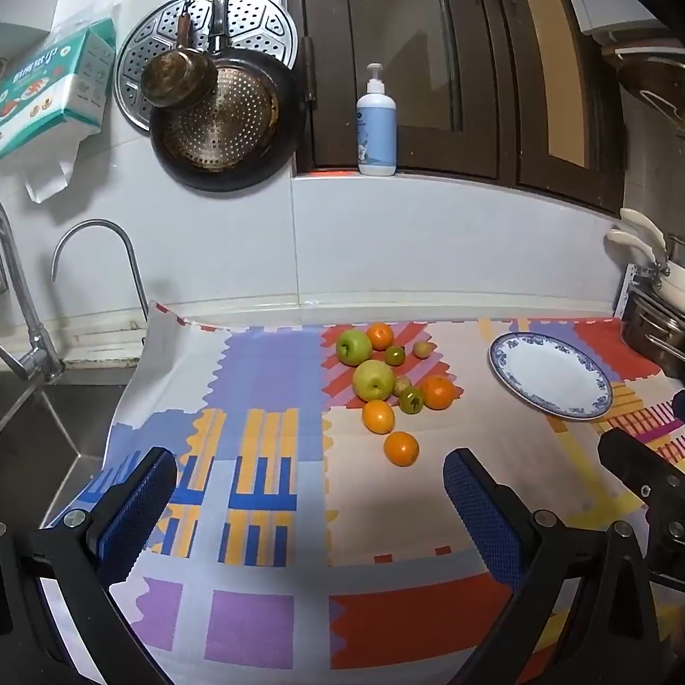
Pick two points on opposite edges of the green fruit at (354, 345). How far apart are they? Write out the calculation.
True size: about 4.8 cm
Endpoints: (338, 357), (368, 337)
Apparent size = sqrt((368 - 338)^2 + (357 - 337)^2) = 36 px
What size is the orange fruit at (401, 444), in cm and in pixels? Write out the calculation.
True size: about 3.3 cm
Endpoints: (401, 431), (401, 466)
Apparent size = 466 - 431 = 35 px
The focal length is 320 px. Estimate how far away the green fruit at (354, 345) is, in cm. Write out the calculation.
Distance = focal length * true size / apparent size = 320 * 4.8 / 36 = 42.7 cm
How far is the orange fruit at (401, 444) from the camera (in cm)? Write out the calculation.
Distance = focal length * true size / apparent size = 320 * 3.3 / 35 = 30.2 cm
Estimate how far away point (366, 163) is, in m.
0.415
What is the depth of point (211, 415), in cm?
37.0
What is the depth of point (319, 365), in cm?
44.9
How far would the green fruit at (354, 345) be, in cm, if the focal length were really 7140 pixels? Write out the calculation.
Distance = focal length * true size / apparent size = 7140 * 4.8 / 36 = 952.0 cm
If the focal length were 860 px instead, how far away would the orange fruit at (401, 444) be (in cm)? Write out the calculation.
Distance = focal length * true size / apparent size = 860 * 3.3 / 35 = 81.1 cm
